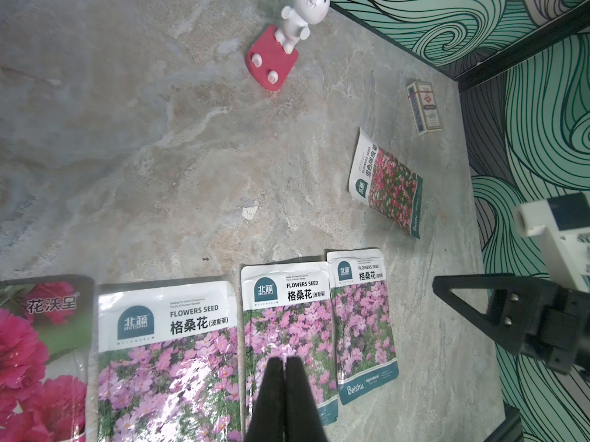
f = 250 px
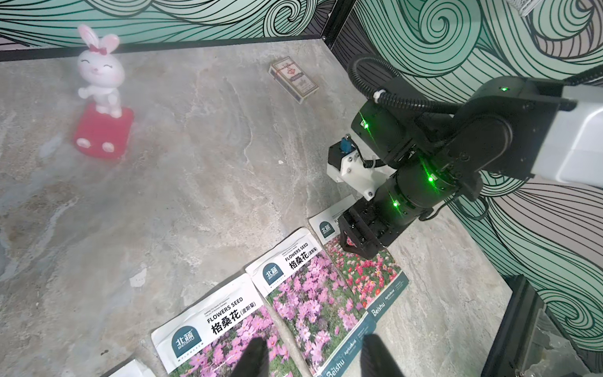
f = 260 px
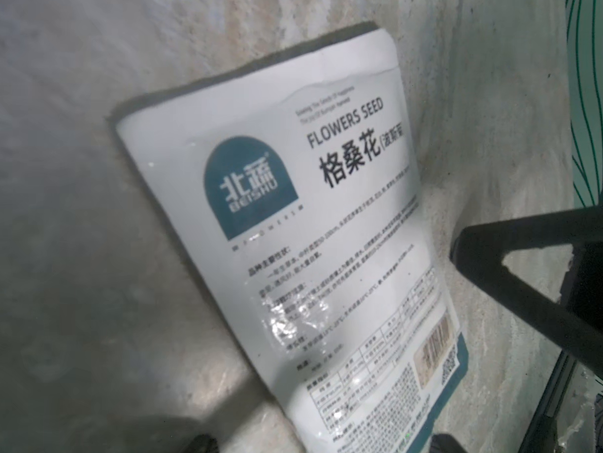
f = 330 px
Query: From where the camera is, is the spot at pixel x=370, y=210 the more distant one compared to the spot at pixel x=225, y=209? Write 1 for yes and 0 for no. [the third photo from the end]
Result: 1
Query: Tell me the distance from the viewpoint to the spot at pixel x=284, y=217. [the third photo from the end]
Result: 295 mm
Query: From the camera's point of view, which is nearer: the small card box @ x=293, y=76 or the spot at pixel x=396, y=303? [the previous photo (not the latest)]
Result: The spot at pixel x=396, y=303
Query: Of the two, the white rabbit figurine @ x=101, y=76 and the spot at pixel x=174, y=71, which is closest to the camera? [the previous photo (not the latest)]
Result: The white rabbit figurine @ x=101, y=76
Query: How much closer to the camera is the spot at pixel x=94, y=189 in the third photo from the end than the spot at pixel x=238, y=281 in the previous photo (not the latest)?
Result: 125 mm
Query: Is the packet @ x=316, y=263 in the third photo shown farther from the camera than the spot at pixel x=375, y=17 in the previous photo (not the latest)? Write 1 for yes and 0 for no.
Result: 0
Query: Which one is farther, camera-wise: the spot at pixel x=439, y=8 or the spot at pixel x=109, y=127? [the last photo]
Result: The spot at pixel x=439, y=8
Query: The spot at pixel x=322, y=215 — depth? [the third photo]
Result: 114 mm
